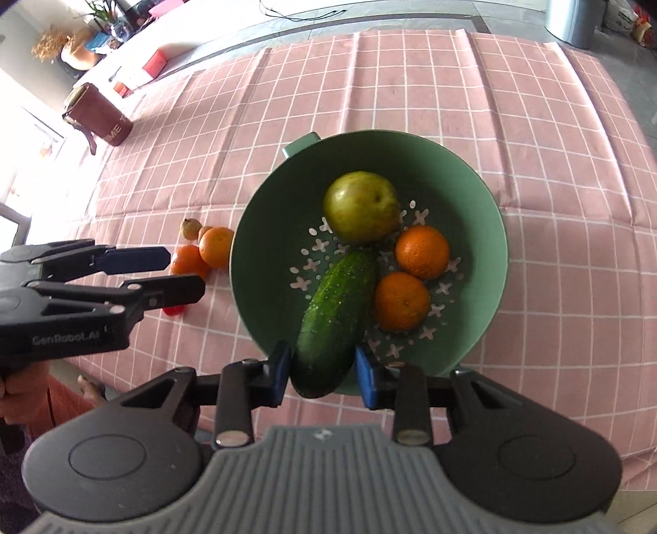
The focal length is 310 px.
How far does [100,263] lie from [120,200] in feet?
1.125

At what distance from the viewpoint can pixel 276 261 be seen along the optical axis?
263 millimetres

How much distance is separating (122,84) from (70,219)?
1700 mm

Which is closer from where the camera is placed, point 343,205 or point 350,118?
point 343,205

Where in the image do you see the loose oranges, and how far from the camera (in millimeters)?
[217, 247], 290 millimeters

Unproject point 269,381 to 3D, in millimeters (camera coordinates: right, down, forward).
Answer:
(-18, 35, 97)

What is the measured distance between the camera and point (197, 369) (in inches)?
11.71

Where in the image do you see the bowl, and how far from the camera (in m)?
[263,263], 0.250 m

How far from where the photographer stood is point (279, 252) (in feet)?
0.869

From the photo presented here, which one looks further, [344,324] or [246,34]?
[246,34]

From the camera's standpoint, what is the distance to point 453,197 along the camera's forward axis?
0.220m

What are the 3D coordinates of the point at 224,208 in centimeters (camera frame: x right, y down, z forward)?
(-11.8, -8.2, 34.5)

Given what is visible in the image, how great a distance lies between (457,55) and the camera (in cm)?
32.1

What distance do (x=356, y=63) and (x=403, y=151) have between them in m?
0.250

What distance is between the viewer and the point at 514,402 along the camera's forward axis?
0.064m

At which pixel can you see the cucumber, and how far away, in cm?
(338,316), 14.6 cm

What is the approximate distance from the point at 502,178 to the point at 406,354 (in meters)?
0.198

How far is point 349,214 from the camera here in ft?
0.741

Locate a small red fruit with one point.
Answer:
(175, 308)

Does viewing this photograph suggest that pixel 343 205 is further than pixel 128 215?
No

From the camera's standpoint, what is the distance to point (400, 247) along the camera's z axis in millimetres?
234

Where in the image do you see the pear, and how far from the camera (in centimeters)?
(361,206), 22.2 centimeters
